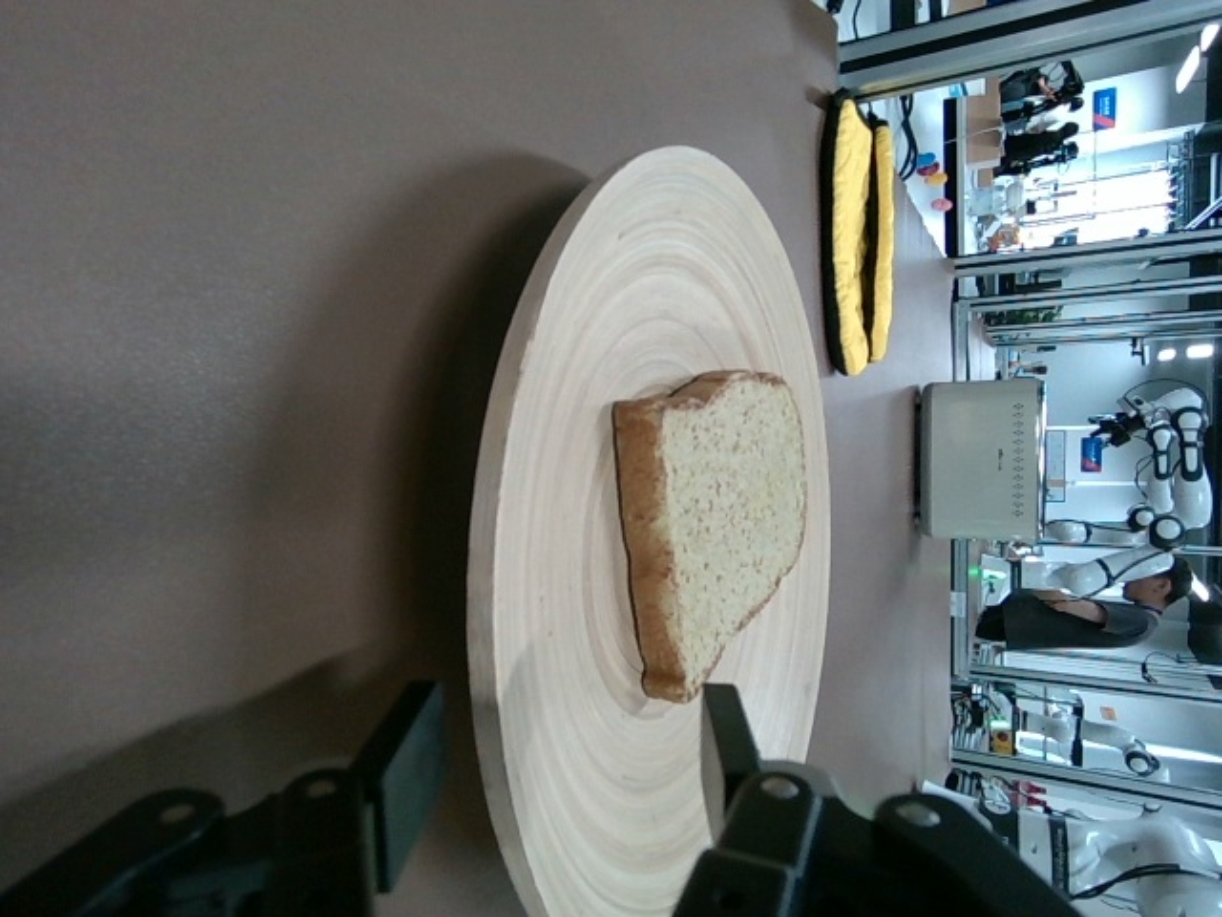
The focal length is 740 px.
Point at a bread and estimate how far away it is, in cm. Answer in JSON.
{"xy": [711, 463], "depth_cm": 29.7}
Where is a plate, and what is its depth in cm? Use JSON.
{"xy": [659, 285], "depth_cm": 27.7}
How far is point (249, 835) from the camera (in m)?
0.109
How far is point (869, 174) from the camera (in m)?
0.704
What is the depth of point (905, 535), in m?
1.079
